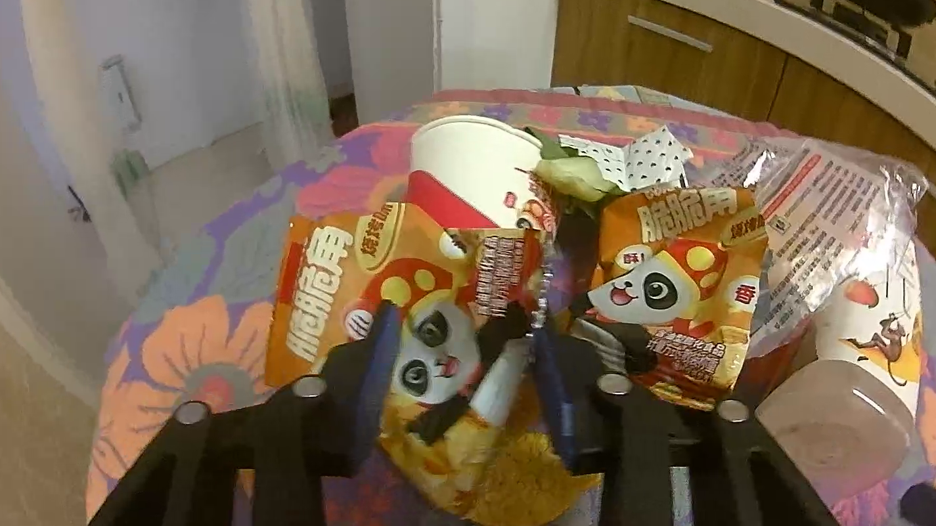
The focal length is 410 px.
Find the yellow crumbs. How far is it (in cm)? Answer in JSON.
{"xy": [524, 484], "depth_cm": 10.8}
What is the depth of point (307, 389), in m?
0.075
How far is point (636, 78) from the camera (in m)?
0.583
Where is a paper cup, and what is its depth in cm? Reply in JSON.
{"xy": [464, 175], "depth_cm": 15.6}
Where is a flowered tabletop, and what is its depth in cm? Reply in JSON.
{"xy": [201, 366], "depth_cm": 14.6}
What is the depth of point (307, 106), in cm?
80.5
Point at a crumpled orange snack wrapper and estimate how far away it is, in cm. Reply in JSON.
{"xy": [399, 301], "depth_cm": 11.9}
